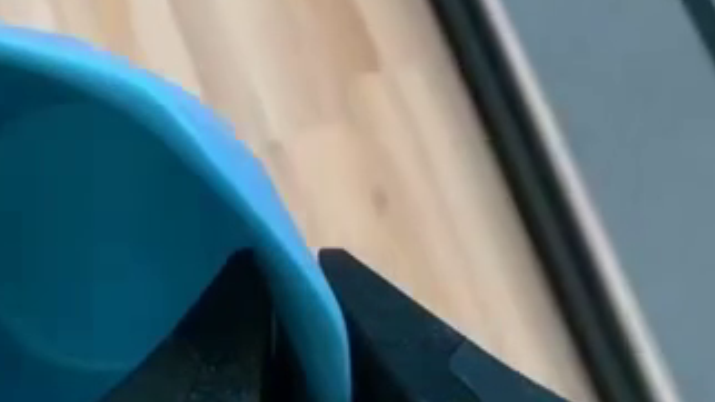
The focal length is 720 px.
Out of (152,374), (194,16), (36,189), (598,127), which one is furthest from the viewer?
(598,127)

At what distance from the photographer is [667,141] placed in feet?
4.814

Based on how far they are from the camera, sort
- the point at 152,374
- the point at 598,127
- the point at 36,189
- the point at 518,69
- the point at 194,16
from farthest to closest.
the point at 598,127, the point at 518,69, the point at 194,16, the point at 36,189, the point at 152,374

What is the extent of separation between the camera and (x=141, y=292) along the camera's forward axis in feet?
0.499

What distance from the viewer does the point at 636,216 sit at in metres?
1.413

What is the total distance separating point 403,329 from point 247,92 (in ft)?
0.948

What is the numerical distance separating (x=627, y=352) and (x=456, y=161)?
4.59 inches

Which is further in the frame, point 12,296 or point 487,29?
point 487,29

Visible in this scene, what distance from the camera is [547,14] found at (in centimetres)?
146.3

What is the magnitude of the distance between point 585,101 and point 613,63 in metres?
0.109

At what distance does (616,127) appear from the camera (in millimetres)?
1443

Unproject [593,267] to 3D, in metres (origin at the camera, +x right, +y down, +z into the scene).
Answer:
(0.109, 0.031, 0.367)

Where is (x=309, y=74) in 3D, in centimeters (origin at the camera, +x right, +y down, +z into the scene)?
(-2.5, -6.5, 36.7)

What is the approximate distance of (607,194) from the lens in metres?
1.404

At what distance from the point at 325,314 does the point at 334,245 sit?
0.275 meters

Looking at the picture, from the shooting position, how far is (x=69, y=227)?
149mm

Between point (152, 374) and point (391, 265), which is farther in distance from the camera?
point (391, 265)

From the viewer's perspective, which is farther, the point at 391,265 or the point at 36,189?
the point at 391,265

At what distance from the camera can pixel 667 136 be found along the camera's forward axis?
4.823 feet

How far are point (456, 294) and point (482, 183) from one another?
5.9 centimetres

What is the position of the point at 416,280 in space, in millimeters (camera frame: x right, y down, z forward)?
(26, 38, 358)

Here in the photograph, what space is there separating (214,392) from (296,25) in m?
0.326

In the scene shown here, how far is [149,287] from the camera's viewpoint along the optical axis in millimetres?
151
